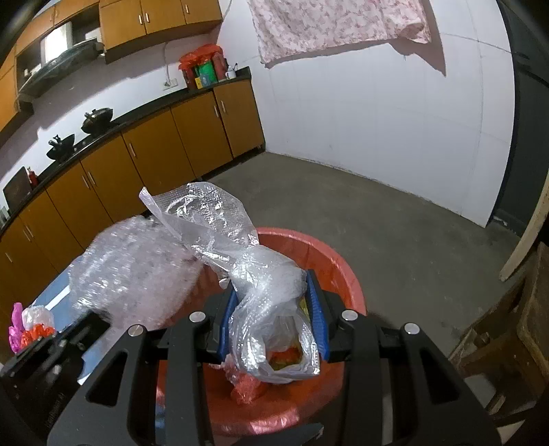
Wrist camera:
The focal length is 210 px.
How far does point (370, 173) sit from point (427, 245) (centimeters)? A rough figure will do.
64 centimeters.

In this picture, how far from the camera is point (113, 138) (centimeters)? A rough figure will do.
109 centimeters.

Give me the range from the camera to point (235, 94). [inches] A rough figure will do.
61 inches.

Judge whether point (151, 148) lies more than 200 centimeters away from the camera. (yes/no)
No.

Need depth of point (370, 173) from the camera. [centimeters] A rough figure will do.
124 centimeters.

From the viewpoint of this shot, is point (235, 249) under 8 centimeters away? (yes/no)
No.

